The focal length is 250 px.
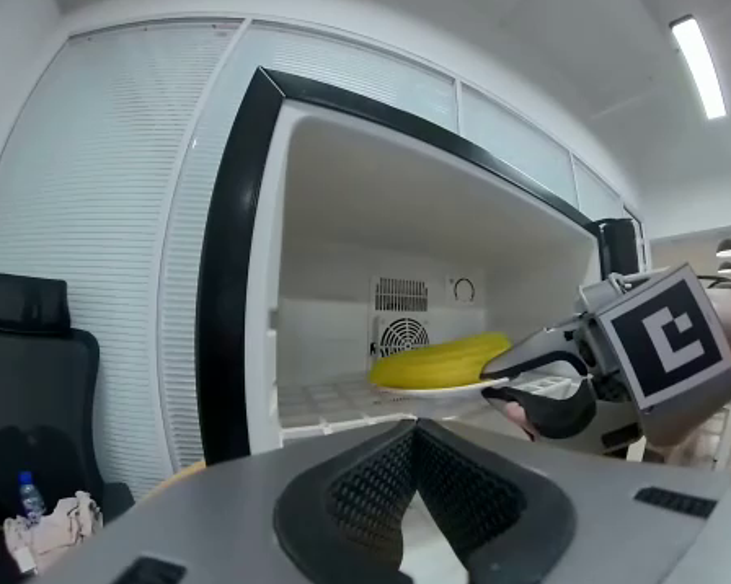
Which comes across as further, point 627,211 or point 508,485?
point 627,211

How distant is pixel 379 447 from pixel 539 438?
0.137m

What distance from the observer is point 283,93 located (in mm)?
112

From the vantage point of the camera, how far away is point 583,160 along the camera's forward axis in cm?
140.0

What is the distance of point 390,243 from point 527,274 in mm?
217

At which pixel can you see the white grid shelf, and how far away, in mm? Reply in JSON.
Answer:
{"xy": [322, 403], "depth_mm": 224}

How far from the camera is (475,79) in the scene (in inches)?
43.43

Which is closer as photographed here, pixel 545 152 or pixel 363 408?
pixel 363 408

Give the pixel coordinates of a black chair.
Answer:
(20, 361)

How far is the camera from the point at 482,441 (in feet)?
0.246

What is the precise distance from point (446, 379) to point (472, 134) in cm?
129.5

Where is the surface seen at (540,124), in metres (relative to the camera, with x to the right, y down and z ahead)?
(1.152, -1.199, 1.246)

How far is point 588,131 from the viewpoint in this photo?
1.527 meters

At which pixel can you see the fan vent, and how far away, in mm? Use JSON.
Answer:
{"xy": [400, 315], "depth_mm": 347}

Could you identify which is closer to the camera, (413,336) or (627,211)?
(413,336)

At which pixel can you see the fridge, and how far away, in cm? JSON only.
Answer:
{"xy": [245, 263], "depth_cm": 10.3}

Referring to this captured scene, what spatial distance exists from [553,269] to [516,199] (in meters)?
0.180

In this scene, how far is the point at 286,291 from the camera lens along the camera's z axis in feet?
0.976

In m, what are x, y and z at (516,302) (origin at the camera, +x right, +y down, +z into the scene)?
(0.238, 0.016, 0.342)

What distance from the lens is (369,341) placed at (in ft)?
1.080

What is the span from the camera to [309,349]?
0.990 ft
